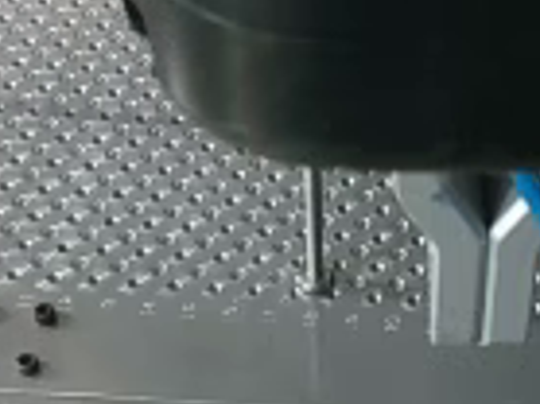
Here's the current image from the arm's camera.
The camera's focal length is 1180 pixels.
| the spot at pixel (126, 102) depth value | 0.689 m |
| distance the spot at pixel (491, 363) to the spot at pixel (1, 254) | 0.252 m |
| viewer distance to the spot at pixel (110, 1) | 0.754 m |
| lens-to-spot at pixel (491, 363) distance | 0.549 m |
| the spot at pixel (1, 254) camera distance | 0.612 m |
